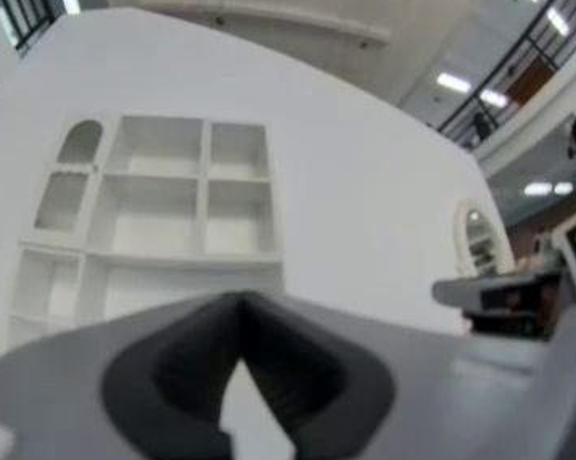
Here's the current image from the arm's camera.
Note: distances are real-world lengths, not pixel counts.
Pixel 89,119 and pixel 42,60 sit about 48 inches from each other.
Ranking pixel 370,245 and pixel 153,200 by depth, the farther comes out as pixel 370,245.
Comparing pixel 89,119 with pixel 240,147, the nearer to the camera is pixel 89,119.
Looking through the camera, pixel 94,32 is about 45 inches away.
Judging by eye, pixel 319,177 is 51 inches from the camera.
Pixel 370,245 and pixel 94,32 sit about 101 inches from each other.
